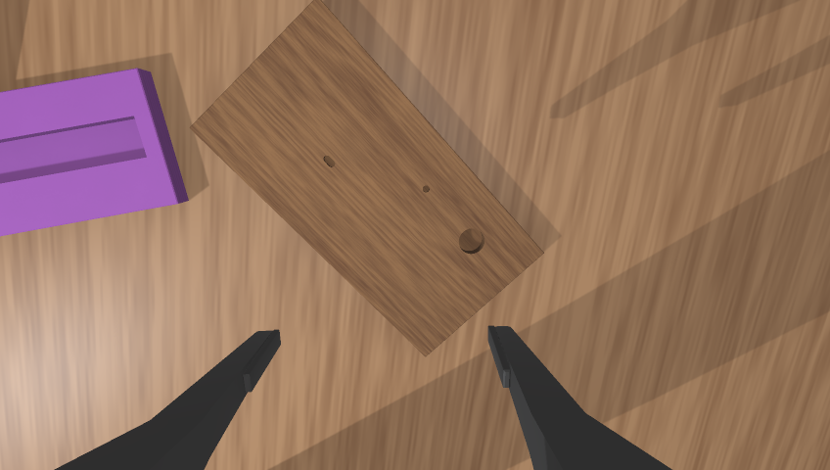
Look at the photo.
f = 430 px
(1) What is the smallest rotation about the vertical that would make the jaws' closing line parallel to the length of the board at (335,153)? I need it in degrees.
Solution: 49
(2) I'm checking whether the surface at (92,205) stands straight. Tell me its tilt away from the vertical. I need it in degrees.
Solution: 90
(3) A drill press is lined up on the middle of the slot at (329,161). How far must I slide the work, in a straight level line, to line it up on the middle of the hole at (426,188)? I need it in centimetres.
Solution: 6
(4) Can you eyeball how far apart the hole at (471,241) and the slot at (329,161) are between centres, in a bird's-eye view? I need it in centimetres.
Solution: 10
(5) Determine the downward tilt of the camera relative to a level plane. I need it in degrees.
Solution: 77
